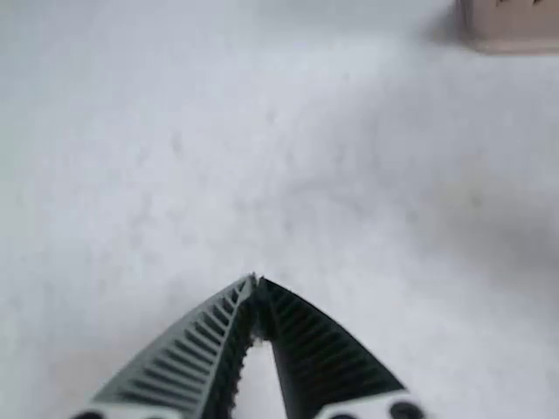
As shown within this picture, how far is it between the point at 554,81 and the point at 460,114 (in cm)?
4.5

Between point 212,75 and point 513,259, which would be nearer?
point 513,259

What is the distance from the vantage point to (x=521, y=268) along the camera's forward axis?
0.15 metres

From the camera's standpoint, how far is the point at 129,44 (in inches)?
8.89

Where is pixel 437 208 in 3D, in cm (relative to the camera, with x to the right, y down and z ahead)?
(6.8, 0.2, 16.3)

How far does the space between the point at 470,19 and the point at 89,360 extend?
23.1cm

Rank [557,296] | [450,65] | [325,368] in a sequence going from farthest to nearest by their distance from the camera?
[450,65], [557,296], [325,368]

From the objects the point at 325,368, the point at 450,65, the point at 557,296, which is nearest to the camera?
the point at 325,368

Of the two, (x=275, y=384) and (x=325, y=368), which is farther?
(x=275, y=384)

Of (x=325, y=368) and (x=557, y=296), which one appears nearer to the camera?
(x=325, y=368)

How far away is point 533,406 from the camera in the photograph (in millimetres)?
133

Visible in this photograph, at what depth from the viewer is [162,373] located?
9.2 cm

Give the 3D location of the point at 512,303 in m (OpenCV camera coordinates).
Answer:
(0.089, 0.036, 0.146)

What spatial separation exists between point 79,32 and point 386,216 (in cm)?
20.7

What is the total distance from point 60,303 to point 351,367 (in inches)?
5.27

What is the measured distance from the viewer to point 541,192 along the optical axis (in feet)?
0.52

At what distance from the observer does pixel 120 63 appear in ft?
0.73

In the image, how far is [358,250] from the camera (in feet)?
0.53

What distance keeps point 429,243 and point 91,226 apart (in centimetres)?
14.8

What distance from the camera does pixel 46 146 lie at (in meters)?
0.21

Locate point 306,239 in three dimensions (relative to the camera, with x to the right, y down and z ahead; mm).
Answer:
(15, 15, 165)

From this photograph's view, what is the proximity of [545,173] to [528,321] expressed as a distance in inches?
2.42

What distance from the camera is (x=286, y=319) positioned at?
11.5cm
